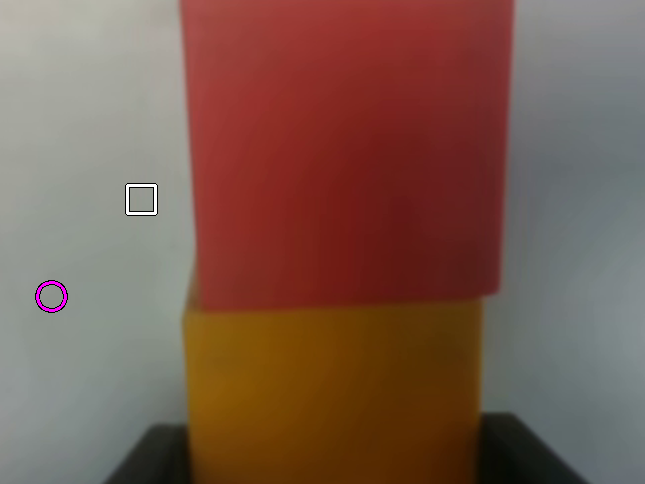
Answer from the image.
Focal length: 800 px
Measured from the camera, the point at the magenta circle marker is 5.5 inches away.
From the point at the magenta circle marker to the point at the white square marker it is 0.9 inches.
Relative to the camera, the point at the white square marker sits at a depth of 5.5 inches.
